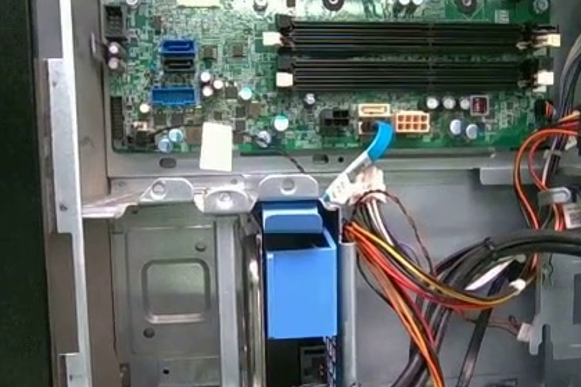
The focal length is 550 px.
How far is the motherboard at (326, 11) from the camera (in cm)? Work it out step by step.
True size ≈ 24.7 cm
Edges: (104, 11), (549, 11)
Size in pixels = 549 - 104 = 445 px
Distance from the camera = focal length × true size / size in pixels = 550 × 24.7 / 445 = 30.5 cm
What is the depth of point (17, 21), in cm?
13.4
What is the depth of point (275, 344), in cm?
16.8
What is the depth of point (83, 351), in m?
0.15
